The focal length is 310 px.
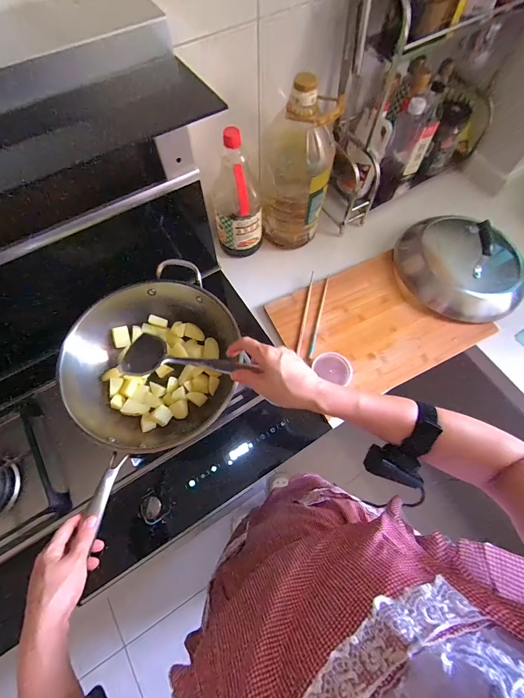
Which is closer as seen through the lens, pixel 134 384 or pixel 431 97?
pixel 134 384

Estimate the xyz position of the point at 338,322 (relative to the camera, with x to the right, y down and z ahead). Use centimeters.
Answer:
(18.1, -6.2, 72.5)

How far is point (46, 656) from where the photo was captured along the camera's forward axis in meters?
0.321

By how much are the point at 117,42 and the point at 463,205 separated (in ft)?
3.072

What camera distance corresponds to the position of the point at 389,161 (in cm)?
77.4

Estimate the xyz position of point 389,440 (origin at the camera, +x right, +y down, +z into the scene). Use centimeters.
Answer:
(15.8, 11.4, 38.3)

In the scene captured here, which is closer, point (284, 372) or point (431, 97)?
point (284, 372)

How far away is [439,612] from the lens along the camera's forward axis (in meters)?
0.201

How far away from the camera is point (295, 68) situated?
2.021 feet

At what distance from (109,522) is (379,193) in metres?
0.973

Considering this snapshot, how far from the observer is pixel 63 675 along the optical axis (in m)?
0.324

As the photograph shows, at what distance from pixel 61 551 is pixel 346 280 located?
750mm

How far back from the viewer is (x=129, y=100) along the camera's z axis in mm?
438

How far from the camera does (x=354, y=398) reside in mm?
372

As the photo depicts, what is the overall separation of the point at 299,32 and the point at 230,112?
17.8 centimetres

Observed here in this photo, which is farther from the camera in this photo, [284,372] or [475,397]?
[475,397]

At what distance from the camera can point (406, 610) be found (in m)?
0.206

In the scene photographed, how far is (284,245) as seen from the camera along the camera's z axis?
2.586 ft

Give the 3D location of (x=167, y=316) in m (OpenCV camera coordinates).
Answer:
(-0.201, -0.069, 0.659)

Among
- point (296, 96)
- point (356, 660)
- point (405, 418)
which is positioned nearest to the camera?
point (356, 660)

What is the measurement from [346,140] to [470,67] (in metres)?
0.293

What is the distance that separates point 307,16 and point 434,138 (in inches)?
16.12

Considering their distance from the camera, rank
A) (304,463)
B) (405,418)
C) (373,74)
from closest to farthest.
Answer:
(405,418) < (373,74) < (304,463)
